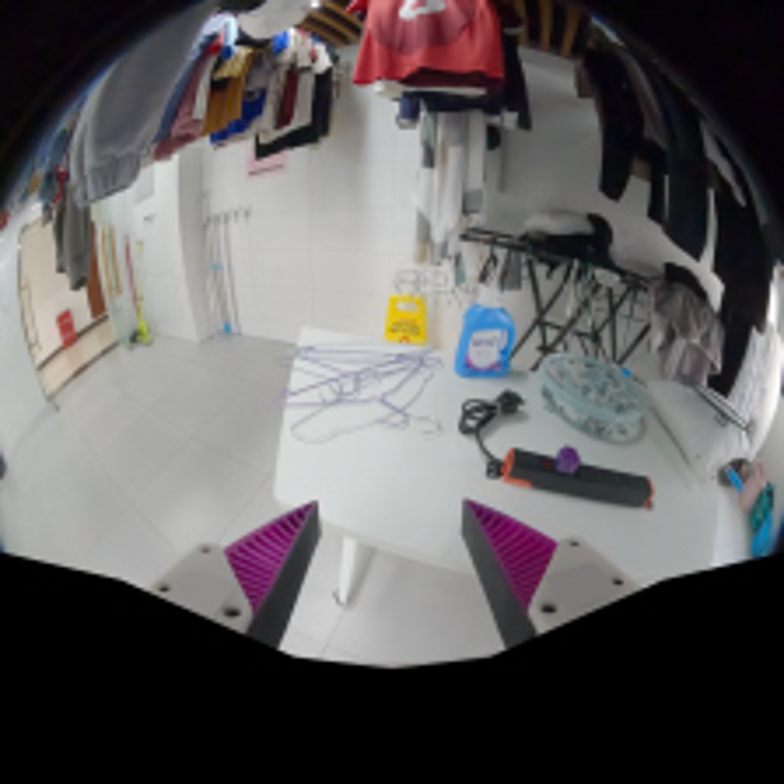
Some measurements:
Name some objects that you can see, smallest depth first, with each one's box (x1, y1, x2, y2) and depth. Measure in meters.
- purple ball: [556, 448, 581, 476], 0.432 m
- black power strip: [458, 392, 654, 508], 0.469 m
- blue detergent bottle: [455, 287, 514, 378], 0.704 m
- gray cloth: [500, 252, 522, 290], 1.309 m
- clear plastic drying hanger: [396, 266, 458, 304], 1.333 m
- black folding drying rack: [462, 228, 651, 371], 1.558 m

